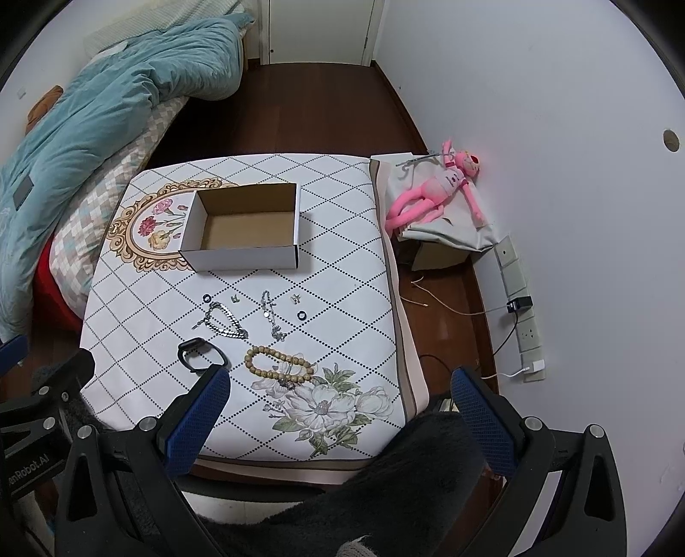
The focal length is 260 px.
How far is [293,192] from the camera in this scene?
0.408 meters

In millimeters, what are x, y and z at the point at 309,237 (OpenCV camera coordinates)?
(-52, -90, 437)

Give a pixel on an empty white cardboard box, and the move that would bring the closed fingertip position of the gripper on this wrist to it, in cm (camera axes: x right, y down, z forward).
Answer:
(244, 259), offset (-14.2, -8.4, 24.2)

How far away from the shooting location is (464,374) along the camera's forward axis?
0.326 ft

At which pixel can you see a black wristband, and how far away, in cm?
(201, 357), 34.4 cm

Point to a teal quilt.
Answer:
[85, 106]

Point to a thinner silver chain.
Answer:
[272,315]

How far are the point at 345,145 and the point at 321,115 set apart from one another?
323mm

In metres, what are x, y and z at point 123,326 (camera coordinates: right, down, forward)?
(-0.371, 0.060, 0.337)

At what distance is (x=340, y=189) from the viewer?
0.484 metres

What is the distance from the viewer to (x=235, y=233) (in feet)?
1.385

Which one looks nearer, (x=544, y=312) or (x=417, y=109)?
(x=544, y=312)

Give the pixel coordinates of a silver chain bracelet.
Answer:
(224, 324)

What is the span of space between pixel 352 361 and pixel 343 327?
2.09 inches

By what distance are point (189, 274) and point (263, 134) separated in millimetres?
1101

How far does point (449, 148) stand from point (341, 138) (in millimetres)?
614

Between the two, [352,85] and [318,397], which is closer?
[318,397]

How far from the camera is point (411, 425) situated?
0.350m

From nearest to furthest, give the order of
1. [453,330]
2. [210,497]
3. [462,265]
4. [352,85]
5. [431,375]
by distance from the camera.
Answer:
[210,497] < [431,375] < [453,330] < [462,265] < [352,85]

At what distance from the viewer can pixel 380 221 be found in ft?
1.664

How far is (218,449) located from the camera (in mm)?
298

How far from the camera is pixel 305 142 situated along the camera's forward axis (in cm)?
115.6

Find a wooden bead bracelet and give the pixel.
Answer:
(278, 364)
